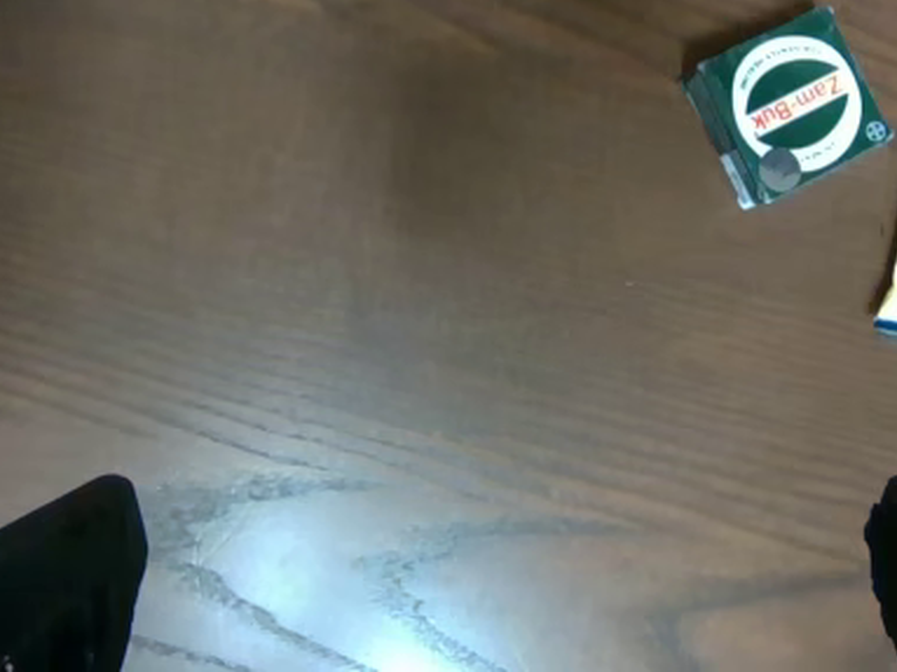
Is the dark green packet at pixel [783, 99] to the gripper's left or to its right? Hmm, right.
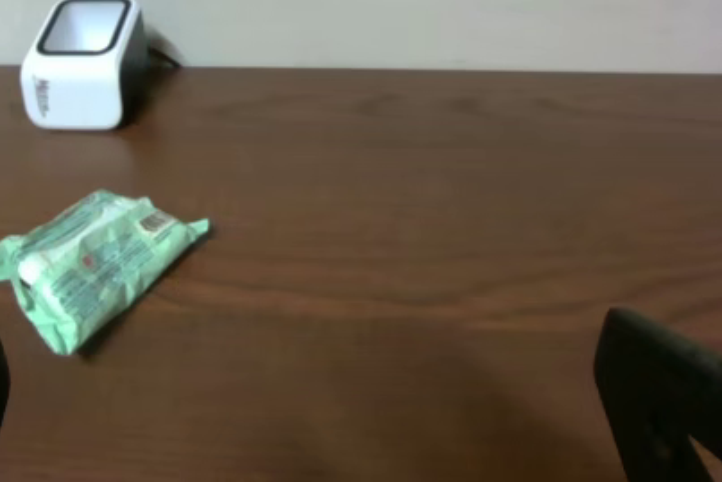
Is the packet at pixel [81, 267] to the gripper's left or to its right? Hmm, left.
